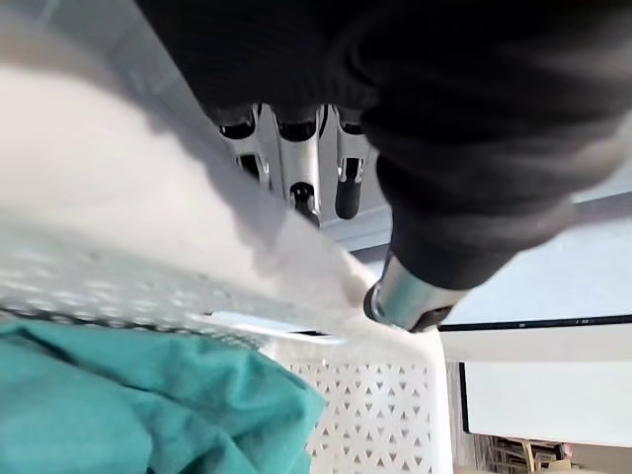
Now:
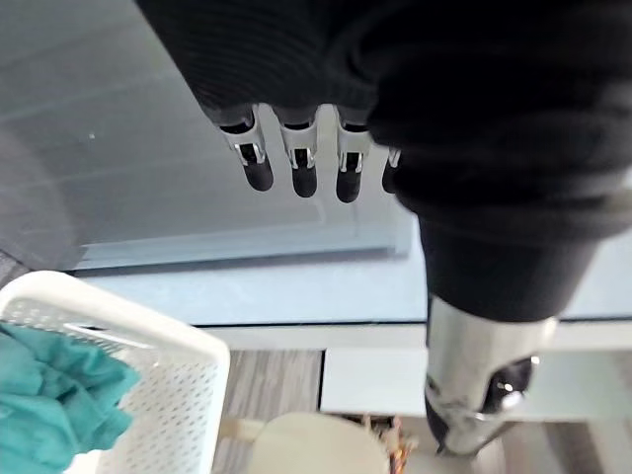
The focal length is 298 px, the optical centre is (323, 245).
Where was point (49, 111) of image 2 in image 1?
hidden
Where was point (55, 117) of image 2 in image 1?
hidden
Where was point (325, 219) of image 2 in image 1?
hidden
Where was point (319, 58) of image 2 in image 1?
on the gripper
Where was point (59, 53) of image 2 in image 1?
out of view
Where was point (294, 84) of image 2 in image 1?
on the gripper
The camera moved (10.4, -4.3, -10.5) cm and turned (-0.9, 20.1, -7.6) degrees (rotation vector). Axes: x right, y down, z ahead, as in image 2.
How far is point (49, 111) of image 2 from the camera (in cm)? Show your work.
Same point in image 1: hidden, so can't triangulate
Depth by eye ≈ 28.5 cm
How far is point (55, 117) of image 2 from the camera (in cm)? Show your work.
Same point in image 1: hidden, so can't triangulate
Depth by eye ≈ 29.0 cm
